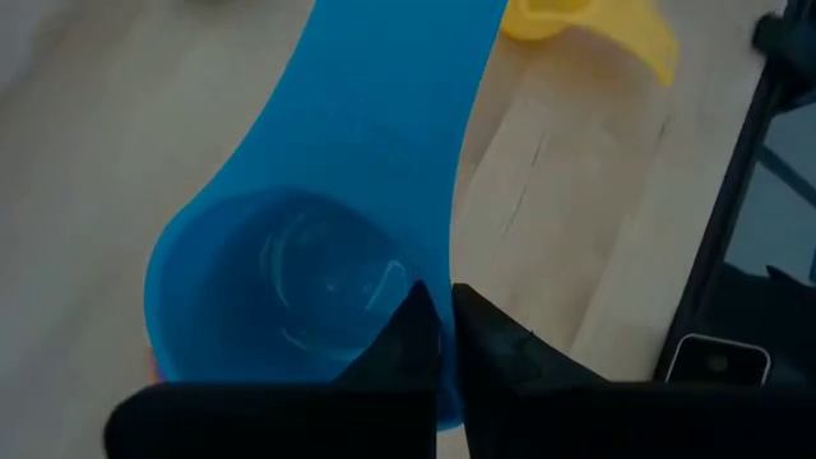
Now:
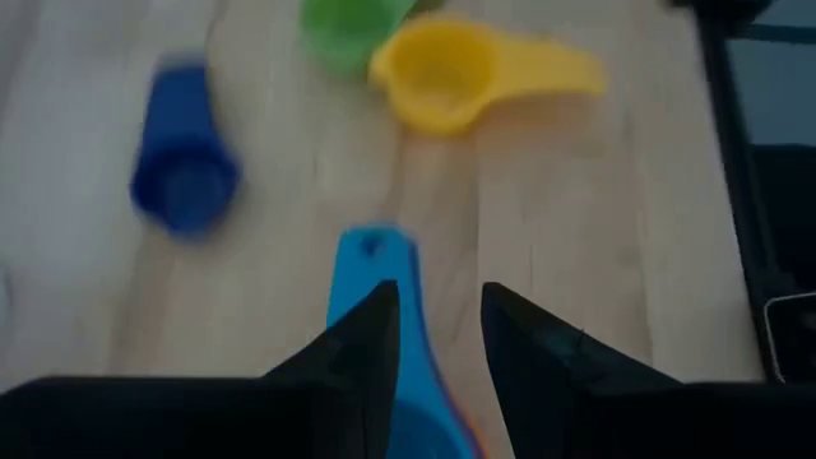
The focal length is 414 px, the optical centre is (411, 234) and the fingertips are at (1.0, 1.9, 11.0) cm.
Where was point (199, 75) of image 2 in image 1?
out of view
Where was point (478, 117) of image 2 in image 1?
[553, 37]
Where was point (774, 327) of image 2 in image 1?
[680, 355]
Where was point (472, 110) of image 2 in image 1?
[553, 24]
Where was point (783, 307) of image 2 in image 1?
[698, 345]
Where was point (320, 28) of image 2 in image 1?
out of view
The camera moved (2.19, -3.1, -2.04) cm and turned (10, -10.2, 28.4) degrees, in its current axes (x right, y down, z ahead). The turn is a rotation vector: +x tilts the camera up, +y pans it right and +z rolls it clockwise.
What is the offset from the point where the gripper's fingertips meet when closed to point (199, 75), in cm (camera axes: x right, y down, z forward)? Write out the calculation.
Match in image 1: out of view, so can't triangulate
Estimated depth ≈ 24.9 cm
Right of the camera ≈ -12.9 cm
Down from the camera ≈ -9.6 cm
From the fingertips = (right, down, depth) - fingertips = (-12.9, -9.6, 24.9) - (1.0, 1.9, 11.0) = (-13.9, -11.5, 13.9) cm
Would closing now pinch that exact spot? no
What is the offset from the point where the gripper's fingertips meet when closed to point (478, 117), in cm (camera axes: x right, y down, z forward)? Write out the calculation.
Match in image 1: (553, 37)
Lens distortion: small
With the camera's turn undone = (553, 37) rotated by (-10, 10.2, -28.4) degrees = (529, 50)
Disparity in y = 50 - 117 = -67 px
Pixels from centre = 50 - 234 = -184 px
Depth = (focal length · move down - pixels from centre · move ahead) / disparity = (414 · (-3.1) - (-184) · (-2.04)) / (-67) = (-1283.4 - 375.36) / (-67) = -1658.76 / (-67) = 24.8 cm
Right of the camera = (x - centre x) · depth / focal length = (478 - 411) · 24.8 / 414 = 4.0 cm
Down from the camera = (y - centre y) · depth / focal length = (117 - 234) · 24.8 / 414 = -7.0 cm
From the fingertips = (right, down, depth) - fingertips = (4.0, -7.0, 24.8) - (1.0, 1.9, 11.0) = (3.0, -8.9, 13.8) cm
Would closing now pinch that exact spot? no
